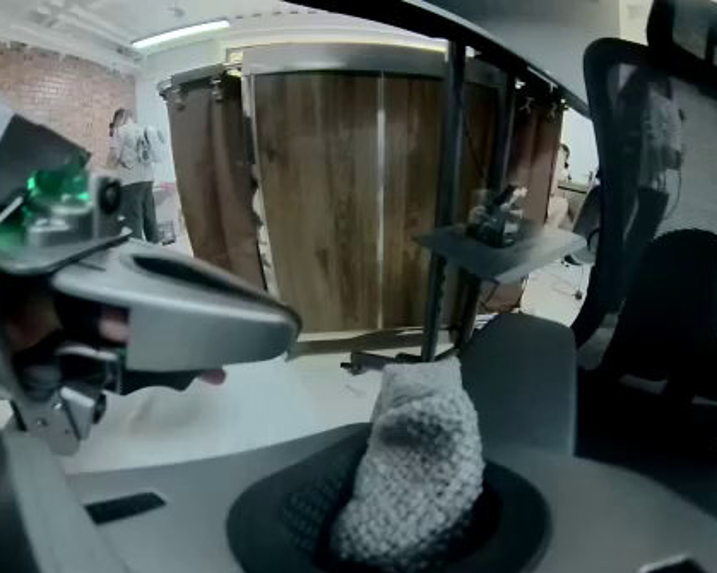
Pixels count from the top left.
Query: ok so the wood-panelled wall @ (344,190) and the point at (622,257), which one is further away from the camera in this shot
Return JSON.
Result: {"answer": "wood-panelled wall @ (344,190)"}
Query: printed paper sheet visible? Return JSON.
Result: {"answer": false}
